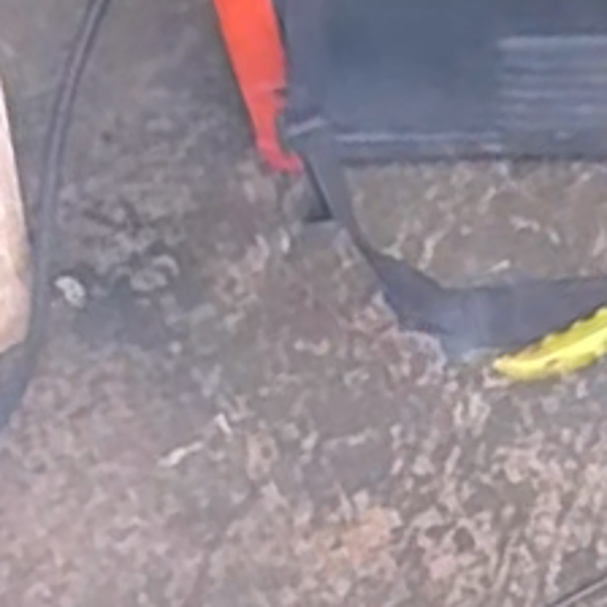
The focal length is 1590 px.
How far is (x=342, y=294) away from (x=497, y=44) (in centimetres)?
15.2

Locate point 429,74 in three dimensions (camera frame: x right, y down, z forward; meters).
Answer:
(0.063, -0.114, 0.794)

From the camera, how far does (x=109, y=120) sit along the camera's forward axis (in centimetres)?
90.7

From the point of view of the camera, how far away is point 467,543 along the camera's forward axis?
0.746 metres

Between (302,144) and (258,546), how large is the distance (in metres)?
0.192

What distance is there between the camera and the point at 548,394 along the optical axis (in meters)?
0.779

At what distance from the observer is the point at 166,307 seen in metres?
0.839

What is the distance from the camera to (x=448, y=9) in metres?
0.745

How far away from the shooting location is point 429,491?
763 mm

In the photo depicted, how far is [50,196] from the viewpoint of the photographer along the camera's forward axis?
0.886 metres

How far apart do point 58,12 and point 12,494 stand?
1.052ft

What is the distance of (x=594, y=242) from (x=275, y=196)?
0.175 m

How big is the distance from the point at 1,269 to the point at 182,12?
26.2 centimetres

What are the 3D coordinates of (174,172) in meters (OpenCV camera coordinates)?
(-0.070, -0.072, 0.889)

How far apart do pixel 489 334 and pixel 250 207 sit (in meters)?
0.154

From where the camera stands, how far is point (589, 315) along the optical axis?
2.595ft

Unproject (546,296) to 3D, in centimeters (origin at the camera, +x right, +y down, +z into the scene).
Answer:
(12.4, -0.4, 80.5)

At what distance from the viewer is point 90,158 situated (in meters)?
0.896
